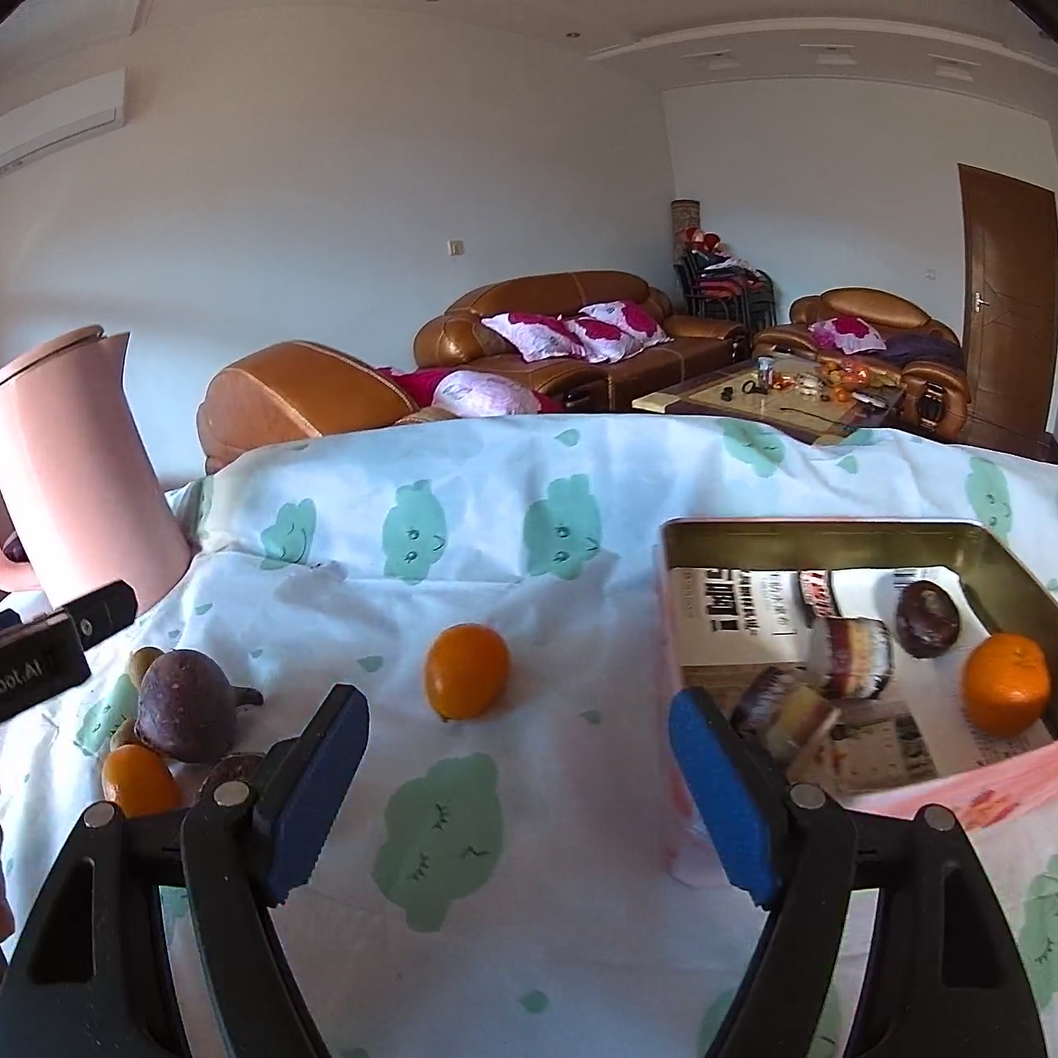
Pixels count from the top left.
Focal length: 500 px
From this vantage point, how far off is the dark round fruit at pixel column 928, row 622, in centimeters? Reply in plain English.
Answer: The dark round fruit at pixel column 928, row 622 appears at a camera distance of 17 centimeters.
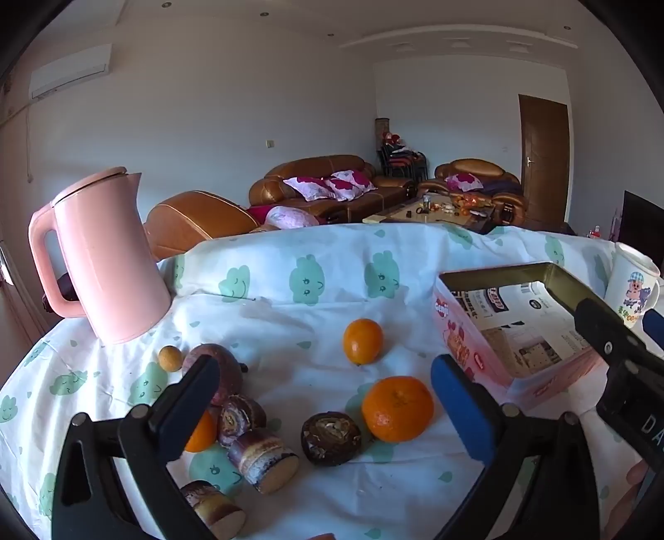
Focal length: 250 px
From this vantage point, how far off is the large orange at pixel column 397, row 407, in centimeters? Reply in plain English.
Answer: The large orange at pixel column 397, row 407 appears at a camera distance of 13 centimeters.
